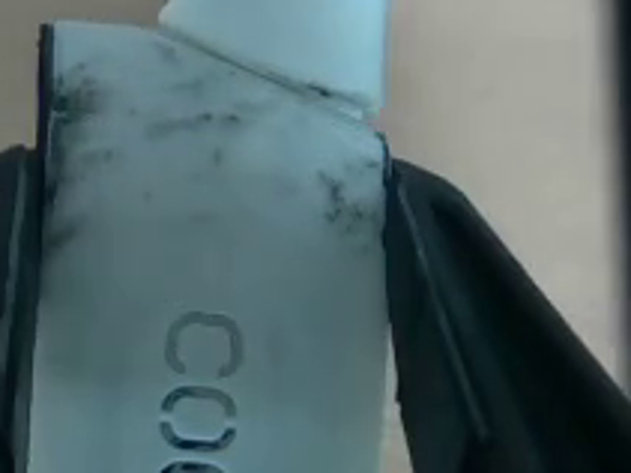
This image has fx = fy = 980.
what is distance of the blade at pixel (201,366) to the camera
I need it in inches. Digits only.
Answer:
4.6
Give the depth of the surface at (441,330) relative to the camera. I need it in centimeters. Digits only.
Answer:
10.3
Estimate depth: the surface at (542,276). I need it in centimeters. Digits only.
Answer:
22.8
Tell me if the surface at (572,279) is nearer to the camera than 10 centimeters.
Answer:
no
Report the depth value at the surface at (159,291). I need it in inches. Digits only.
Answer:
4.6
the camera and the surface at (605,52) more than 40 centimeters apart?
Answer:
no
